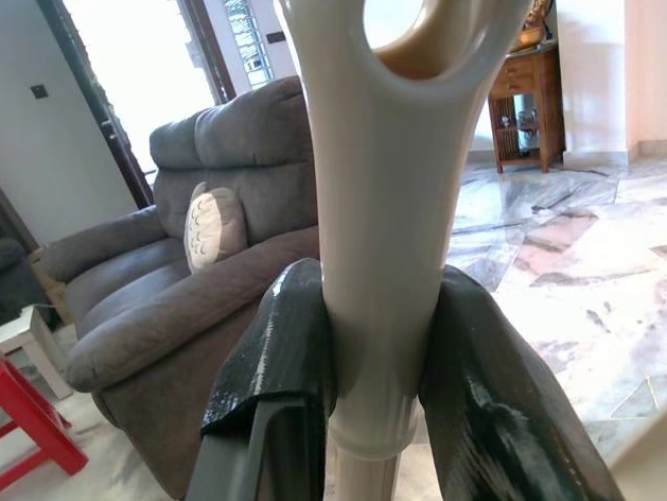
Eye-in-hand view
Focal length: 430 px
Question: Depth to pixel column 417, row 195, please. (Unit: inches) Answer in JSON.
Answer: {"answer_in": 2.4}

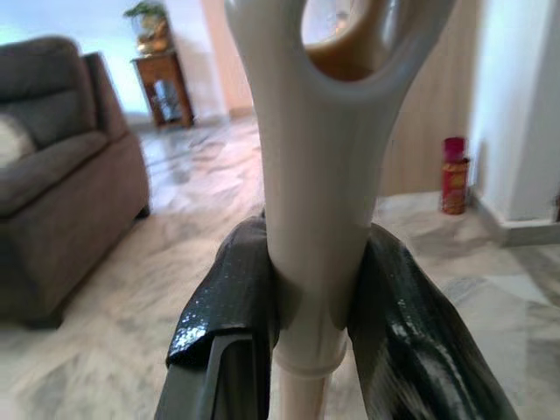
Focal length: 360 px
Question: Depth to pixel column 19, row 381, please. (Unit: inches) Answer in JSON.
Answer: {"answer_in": 42.4}

